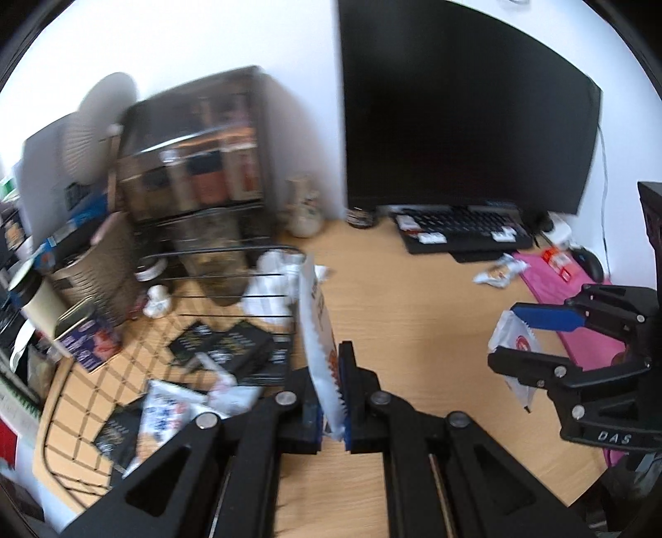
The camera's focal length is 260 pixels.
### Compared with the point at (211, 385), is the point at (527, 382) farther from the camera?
no

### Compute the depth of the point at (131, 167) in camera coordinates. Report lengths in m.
0.265

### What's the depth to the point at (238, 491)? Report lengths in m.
0.041

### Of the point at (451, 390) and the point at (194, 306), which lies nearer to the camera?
point at (451, 390)

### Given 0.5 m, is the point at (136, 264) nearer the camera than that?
yes

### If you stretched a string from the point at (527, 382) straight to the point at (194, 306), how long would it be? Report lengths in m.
0.398

